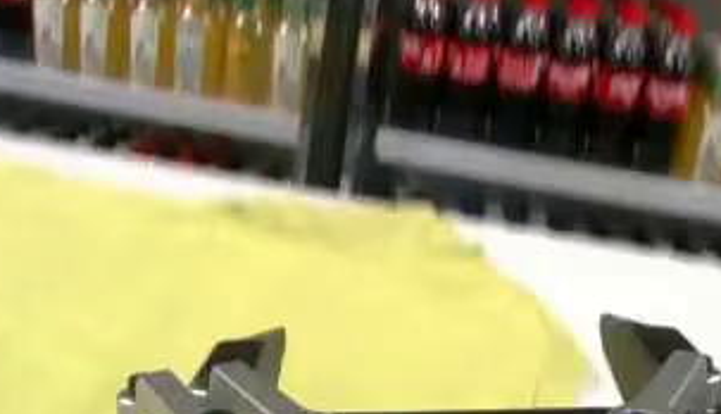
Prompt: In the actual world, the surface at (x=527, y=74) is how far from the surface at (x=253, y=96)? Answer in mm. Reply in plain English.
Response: The surface at (x=527, y=74) and the surface at (x=253, y=96) sit about 296 mm from each other.

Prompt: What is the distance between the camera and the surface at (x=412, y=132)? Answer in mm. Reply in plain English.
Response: In this image, the depth of the surface at (x=412, y=132) is roughly 852 mm.

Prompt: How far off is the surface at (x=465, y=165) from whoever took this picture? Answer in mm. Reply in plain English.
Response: The camera depth at the surface at (x=465, y=165) is 835 mm.

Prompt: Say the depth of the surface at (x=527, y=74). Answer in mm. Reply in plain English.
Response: The distance between the lens and the surface at (x=527, y=74) is 795 mm.

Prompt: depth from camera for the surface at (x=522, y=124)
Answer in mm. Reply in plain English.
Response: Along the camera's viewing axis, the surface at (x=522, y=124) is 821 mm out.

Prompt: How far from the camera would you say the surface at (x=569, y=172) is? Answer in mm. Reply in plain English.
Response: The depth of the surface at (x=569, y=172) is 830 mm.

